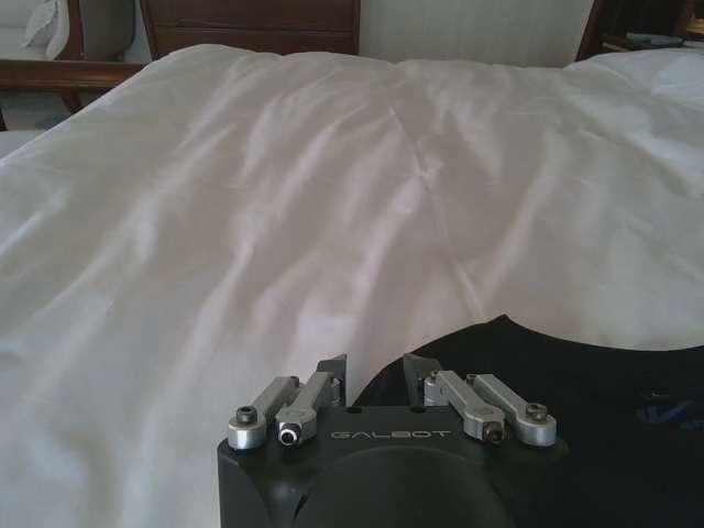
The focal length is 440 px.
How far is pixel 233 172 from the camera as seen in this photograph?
502 mm

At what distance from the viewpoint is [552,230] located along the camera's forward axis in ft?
1.396

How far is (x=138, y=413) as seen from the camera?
0.809ft

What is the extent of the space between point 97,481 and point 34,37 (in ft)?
8.758

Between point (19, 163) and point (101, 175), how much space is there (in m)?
0.085

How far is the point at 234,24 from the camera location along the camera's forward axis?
2288 mm

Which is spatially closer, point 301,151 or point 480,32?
point 301,151

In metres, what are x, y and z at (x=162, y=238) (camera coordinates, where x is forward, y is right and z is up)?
(0.379, -0.168, 0.028)

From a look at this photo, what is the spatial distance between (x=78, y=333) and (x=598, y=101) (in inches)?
36.09

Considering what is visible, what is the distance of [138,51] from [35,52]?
609mm

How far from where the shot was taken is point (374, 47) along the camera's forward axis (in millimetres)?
2833

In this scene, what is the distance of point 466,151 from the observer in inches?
23.20

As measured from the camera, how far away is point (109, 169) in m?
0.475

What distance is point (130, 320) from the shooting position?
0.976 ft

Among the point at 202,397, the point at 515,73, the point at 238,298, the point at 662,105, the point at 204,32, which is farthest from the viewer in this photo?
the point at 204,32

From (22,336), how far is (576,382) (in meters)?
0.351

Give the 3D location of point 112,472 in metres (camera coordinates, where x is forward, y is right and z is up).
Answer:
(0.221, -0.124, -0.104)

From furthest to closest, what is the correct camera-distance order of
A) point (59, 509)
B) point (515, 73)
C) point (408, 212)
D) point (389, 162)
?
point (515, 73), point (389, 162), point (408, 212), point (59, 509)

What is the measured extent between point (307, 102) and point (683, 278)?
22.50 inches

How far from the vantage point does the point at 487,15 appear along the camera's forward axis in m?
2.776

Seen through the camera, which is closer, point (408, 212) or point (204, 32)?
point (408, 212)

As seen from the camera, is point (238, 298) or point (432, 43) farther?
point (432, 43)

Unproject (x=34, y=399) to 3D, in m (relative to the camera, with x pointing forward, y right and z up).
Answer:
(0.243, -0.180, -0.073)
